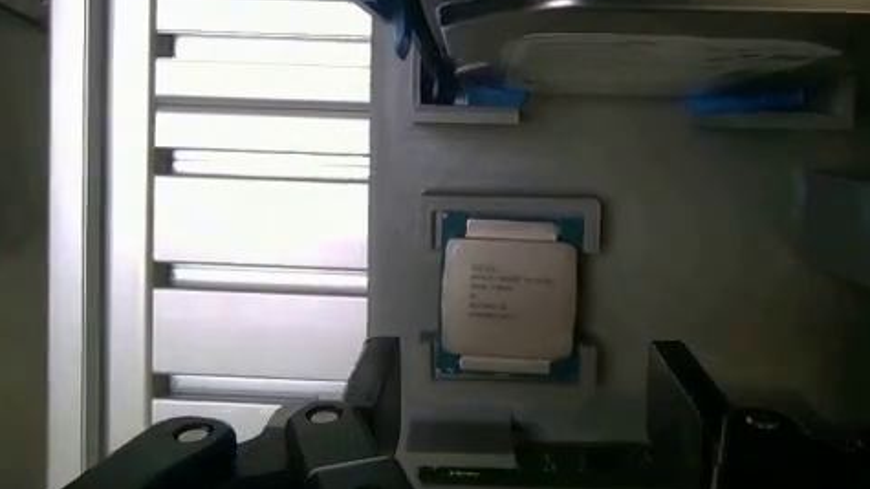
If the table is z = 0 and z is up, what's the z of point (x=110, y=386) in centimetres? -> 0cm
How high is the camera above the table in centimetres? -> 24cm
